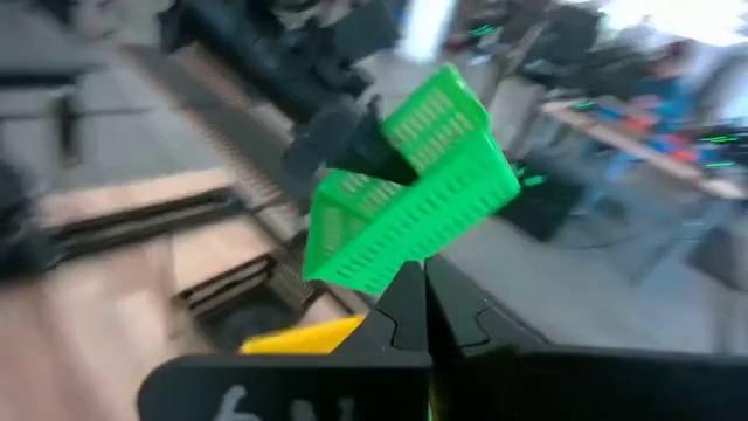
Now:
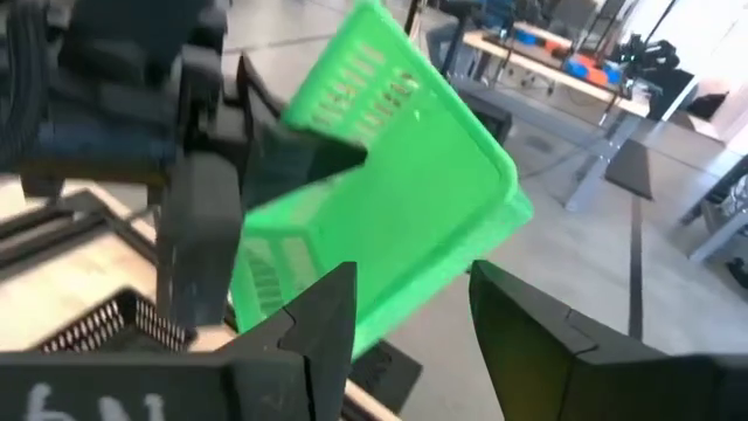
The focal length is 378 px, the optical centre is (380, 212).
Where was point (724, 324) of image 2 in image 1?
out of view
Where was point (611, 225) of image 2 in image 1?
[692, 313]
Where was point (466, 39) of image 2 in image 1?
[549, 107]
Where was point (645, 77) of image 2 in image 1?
[739, 161]
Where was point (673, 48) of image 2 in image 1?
out of view
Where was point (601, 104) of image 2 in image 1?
[685, 184]
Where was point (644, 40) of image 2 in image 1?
[742, 124]
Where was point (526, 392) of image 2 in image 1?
on the gripper
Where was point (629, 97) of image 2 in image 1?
[715, 178]
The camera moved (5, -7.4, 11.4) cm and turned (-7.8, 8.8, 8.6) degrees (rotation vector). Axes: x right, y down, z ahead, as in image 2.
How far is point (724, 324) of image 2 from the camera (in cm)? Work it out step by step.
Match in image 1: out of view, so can't triangulate
Depth by eye ≈ 225.4 cm
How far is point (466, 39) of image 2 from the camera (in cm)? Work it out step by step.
Match in image 1: (549, 107)
Lens distortion: small
Corrected for the turn = (549, 107) rotated by (7.8, -8.8, -8.6) degrees = (469, 36)
Parallax in x = 469 − 466 = 3 px, too small to triangulate
Depth by eye ≈ 259.1 cm
